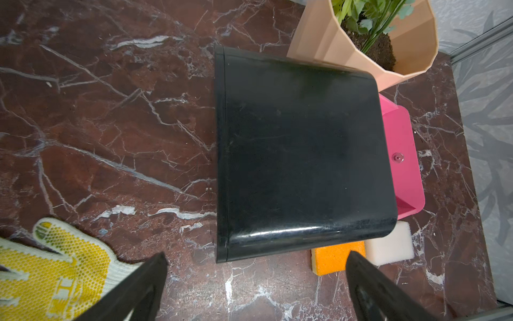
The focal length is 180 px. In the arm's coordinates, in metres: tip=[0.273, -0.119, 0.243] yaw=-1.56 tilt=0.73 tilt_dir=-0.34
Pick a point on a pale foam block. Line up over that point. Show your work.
Pale foam block: pixel (391, 249)
Where the gripper would land: (237, 242)
Gap right in the picture ≈ 0.357 m
Gap up in the picture ≈ -0.062 m
Picture right, in the arm's axes = (cos(yaw), sin(yaw)) = (cos(-1.56), sin(-1.56)) = (0.011, -1.000)
Picture up, in the arm's axes = (-sin(yaw), cos(yaw)) = (1.000, 0.011)
Move = gap right × picture right + gap up × picture up = 0.357 × (0.011, -1.000) + (-0.062) × (1.000, 0.011) = (-0.058, -0.358) m
New position = tip + move = (0.273, -0.119) + (-0.058, -0.358) = (0.215, -0.477) m
Length of the move = √((-0.058)² + (-0.358)²) = 0.363 m
Lined up before moving (within 0.02 m)? 0.363 ≥ 0.02, so no
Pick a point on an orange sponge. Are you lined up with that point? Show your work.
Orange sponge: pixel (328, 256)
Where the gripper would land: (237, 242)
Gap right in the picture ≈ 0.209 m
Gap up in the picture ≈ -0.066 m
Picture right, in the arm's axes = (cos(yaw), sin(yaw)) = (cos(-1.56), sin(-1.56)) = (0.011, -1.000)
Picture up, in the arm's axes = (-sin(yaw), cos(yaw)) = (1.000, 0.011)
Move = gap right × picture right + gap up × picture up = 0.209 × (0.011, -1.000) + (-0.066) × (1.000, 0.011) = (-0.064, -0.210) m
New position = tip + move = (0.273, -0.119) + (-0.064, -0.210) = (0.209, -0.329) m
Length of the move = √((-0.064)² + (-0.210)²) = 0.220 m
Lined up (within 0.02 m)? 0.220 ≥ 0.02, so no
